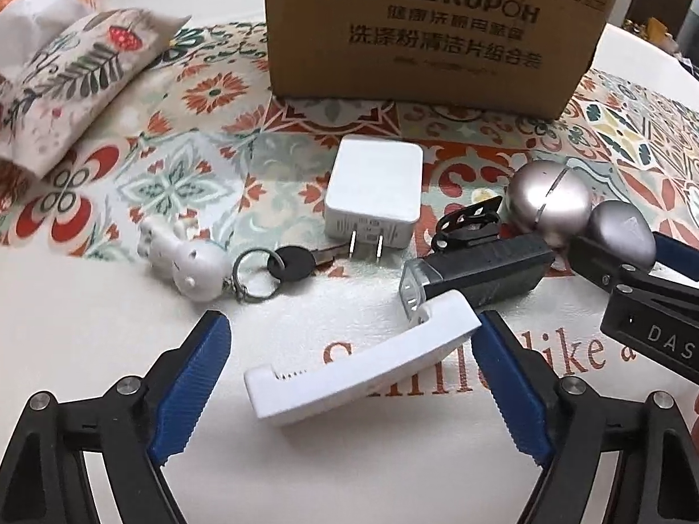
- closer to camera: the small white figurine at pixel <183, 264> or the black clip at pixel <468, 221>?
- I'd say the small white figurine.
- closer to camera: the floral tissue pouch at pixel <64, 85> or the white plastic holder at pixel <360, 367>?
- I'd say the white plastic holder.
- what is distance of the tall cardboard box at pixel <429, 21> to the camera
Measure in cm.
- Depth: 18.4 centimeters.
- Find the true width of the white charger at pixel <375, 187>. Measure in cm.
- roughly 4.4 centimeters
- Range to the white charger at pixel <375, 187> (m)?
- I'd estimate 0.162 meters.
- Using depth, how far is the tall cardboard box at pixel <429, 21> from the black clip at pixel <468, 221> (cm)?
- The distance is about 12.2 centimeters.
